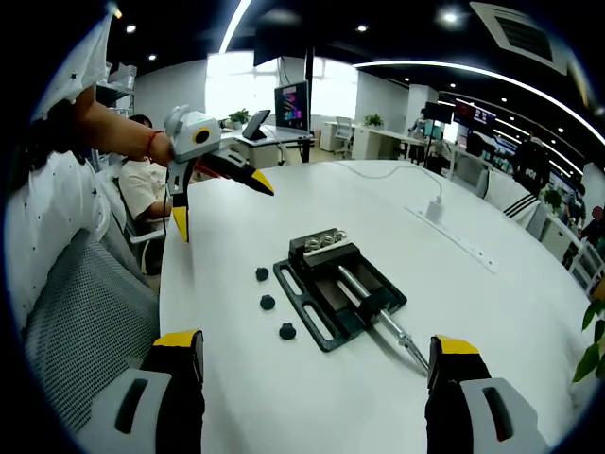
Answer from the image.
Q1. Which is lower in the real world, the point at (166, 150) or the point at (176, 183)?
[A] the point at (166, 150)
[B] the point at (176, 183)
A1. B

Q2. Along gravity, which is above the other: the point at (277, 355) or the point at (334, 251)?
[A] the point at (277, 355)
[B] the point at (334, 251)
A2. B

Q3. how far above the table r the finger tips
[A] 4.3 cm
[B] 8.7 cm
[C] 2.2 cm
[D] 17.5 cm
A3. B

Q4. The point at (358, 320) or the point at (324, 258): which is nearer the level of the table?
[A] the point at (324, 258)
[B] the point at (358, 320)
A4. B

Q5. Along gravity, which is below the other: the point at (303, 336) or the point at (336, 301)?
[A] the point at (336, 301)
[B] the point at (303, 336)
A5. B

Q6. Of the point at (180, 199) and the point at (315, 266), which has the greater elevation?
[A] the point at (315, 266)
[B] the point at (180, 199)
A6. B

